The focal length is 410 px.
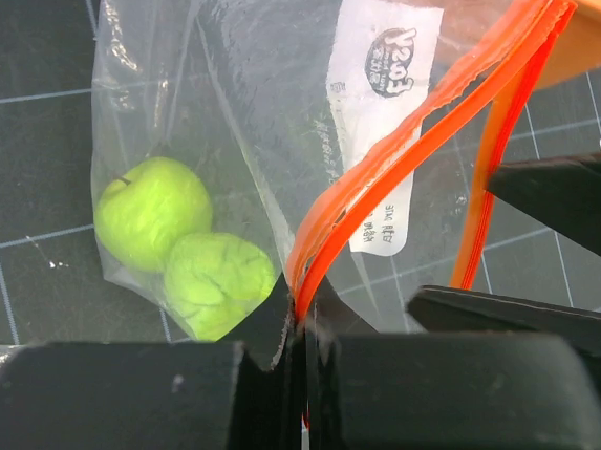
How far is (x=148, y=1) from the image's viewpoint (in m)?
0.327

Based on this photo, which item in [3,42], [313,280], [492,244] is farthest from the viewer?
[492,244]

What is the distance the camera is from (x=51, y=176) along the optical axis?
1.065ft

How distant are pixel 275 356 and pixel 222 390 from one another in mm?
39

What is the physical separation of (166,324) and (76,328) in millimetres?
66

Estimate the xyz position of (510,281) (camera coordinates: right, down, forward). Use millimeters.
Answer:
(226, 61, 434)

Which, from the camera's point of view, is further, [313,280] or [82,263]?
[82,263]

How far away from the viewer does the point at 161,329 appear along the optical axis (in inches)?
13.32

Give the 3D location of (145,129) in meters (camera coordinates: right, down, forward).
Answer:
(-0.123, -0.076, 0.329)

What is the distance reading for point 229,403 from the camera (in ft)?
0.122

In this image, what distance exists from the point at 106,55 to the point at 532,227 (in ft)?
1.482

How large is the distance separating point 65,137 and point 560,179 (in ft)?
1.112

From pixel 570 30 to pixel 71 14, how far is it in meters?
0.384

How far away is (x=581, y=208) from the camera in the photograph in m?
0.167

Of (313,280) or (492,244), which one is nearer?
(313,280)

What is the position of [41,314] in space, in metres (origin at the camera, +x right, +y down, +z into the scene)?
(-0.197, 0.068, 0.316)

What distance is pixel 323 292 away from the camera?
0.120m

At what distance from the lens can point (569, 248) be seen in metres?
0.459

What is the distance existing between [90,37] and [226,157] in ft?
0.510

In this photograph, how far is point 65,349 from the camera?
3.5 centimetres

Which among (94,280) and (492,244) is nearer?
(94,280)

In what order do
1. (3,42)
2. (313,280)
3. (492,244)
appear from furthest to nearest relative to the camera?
(492,244) > (3,42) > (313,280)

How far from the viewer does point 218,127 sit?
0.317m
